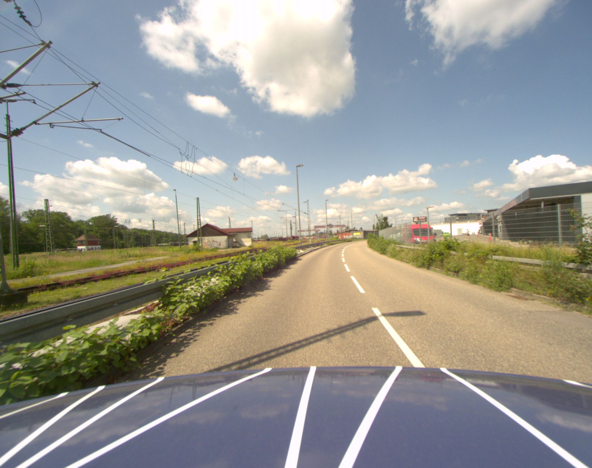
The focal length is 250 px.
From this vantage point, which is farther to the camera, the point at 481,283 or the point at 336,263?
the point at 336,263

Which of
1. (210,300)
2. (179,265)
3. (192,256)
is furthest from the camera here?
(192,256)

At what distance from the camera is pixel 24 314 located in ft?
26.9

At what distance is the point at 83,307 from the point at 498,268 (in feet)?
42.3

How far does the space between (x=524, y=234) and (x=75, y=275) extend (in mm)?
27318

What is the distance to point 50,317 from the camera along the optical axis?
761 centimetres

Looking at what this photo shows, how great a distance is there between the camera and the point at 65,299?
33.6 feet

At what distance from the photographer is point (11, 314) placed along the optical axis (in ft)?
27.6

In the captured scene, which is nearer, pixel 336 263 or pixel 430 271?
pixel 430 271

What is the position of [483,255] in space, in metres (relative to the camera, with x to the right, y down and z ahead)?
(6.82, 0.78, 8.68)

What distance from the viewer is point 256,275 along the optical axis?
29.2 ft

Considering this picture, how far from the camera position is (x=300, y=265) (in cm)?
1553

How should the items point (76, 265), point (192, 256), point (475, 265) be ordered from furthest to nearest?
point (192, 256) > point (76, 265) > point (475, 265)

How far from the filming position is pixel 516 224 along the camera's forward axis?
10.3 m

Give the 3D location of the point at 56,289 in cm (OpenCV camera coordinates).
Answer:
(-1126, 264, 1281)

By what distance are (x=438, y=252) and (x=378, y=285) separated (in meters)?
3.59

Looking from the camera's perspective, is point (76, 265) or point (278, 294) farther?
point (76, 265)

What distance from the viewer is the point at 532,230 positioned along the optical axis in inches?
386

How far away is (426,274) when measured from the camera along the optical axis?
10504mm

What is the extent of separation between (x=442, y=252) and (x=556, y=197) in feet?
34.1

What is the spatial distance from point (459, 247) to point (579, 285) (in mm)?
5327

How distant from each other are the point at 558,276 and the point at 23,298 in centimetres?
1502

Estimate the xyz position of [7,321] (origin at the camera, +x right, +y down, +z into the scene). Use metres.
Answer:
(-7.94, 2.41, 7.56)
